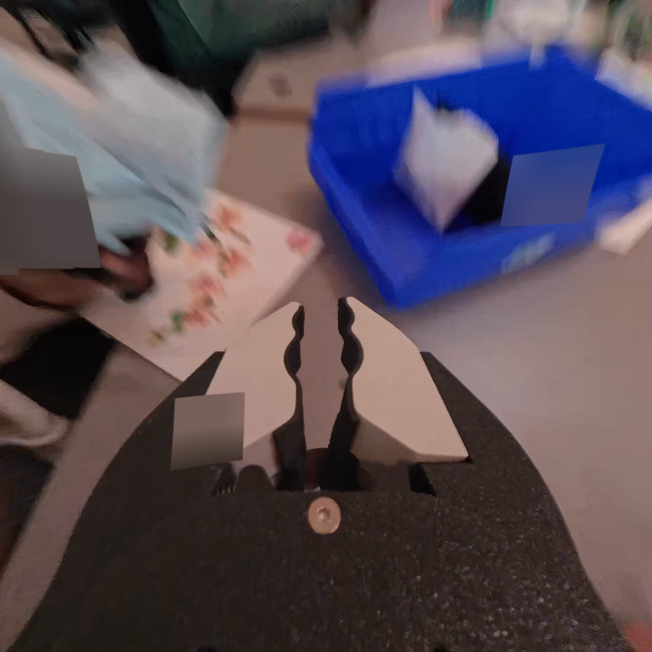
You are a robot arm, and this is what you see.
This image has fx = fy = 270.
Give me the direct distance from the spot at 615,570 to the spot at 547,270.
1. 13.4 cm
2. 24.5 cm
2

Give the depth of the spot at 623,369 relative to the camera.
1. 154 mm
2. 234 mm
2

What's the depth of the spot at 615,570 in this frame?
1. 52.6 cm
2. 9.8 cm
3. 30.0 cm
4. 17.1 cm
4

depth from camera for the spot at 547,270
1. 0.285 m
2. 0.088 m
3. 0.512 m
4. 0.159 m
1

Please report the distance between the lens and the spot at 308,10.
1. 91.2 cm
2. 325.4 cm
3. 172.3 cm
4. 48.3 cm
4

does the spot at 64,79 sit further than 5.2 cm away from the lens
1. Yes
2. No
1

